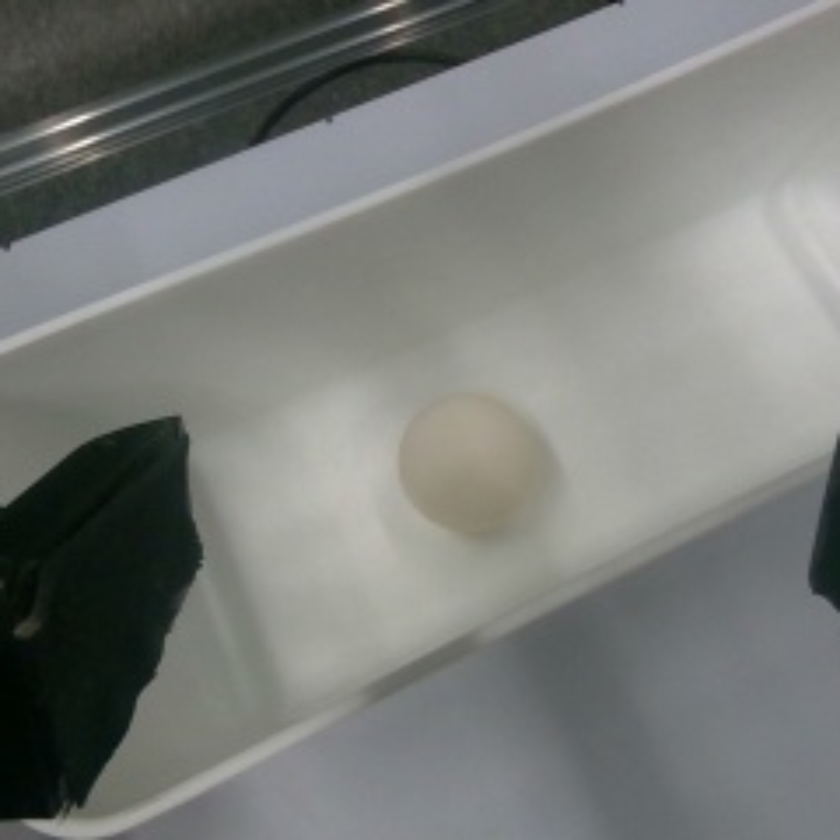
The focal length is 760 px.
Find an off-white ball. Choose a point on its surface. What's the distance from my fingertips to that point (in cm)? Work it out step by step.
Where the fingertips would meet: at (485, 463), depth ≈ 11.2 cm
Off-white ball: at (470, 463), depth ≈ 24.5 cm
Ahead = object depth - fingertip depth = 24.5 - 11.2 = 13.3 cm
Right of the fingertips ≈ 0.6 cm
Down from the fingertips ≈ 0.8 cm
Straight-line distance = sqrt(ahead^2 + right^2 + down^2) = sqrt(13.3^2 + 0.6^2 + 0.8^2) = 13.3 cm
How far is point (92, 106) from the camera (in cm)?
114.6
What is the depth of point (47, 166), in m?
1.151
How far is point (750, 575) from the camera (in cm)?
23.2
